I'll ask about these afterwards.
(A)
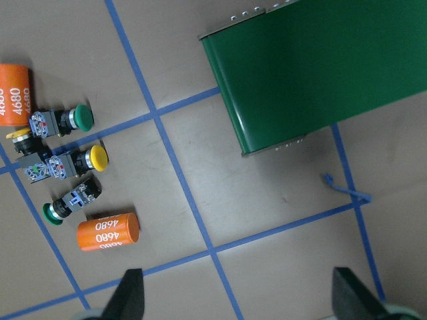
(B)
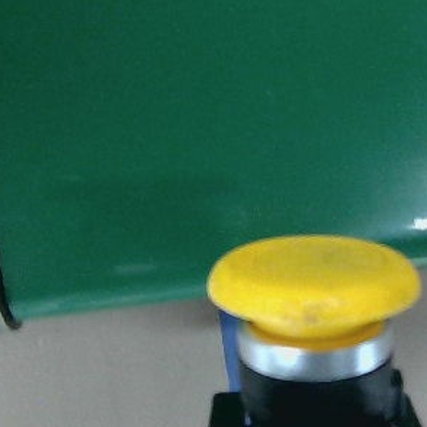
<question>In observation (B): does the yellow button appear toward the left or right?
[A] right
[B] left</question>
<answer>A</answer>
